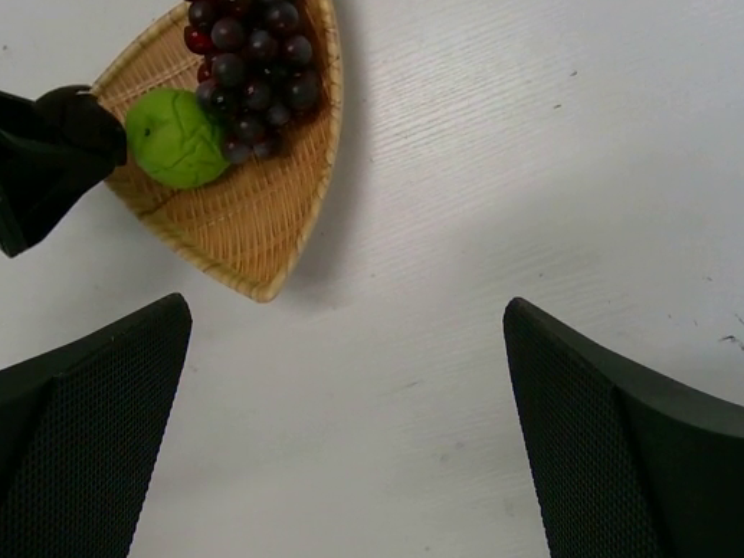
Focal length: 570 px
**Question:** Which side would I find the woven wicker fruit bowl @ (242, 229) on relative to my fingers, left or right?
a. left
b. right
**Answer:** a

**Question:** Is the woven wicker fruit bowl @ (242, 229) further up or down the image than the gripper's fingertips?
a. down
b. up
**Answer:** b

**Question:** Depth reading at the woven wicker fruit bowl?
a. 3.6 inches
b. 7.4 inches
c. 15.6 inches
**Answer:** c

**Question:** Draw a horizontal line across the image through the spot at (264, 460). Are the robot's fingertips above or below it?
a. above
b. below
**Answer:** a

